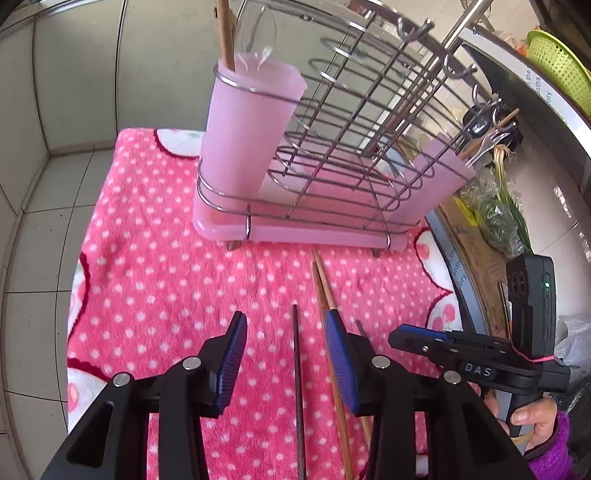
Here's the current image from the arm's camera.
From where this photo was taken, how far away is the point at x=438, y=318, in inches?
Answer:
Somewhere near 11.8 in.
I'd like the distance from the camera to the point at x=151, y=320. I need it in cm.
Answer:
About 16.8 cm.
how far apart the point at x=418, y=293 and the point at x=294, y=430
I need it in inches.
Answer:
About 9.7 in, straight-line.
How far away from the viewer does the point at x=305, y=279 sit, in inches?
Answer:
I'd estimate 10.0 in.
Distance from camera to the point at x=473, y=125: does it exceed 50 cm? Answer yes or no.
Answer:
no
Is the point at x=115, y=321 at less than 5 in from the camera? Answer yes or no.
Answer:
no
